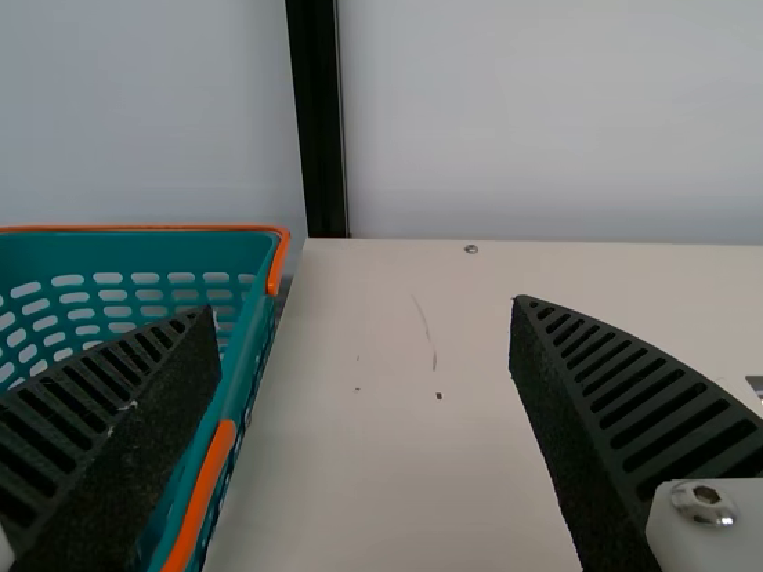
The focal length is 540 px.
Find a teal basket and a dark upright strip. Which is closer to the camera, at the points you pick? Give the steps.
Teal basket: pixel (196, 503), depth ≈ 25.0 cm
Dark upright strip: pixel (318, 125), depth ≈ 50.5 cm
Depths: 25.0 < 50.5
Answer: teal basket
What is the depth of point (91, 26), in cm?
48.4
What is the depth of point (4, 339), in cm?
46.3
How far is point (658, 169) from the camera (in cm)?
56.4
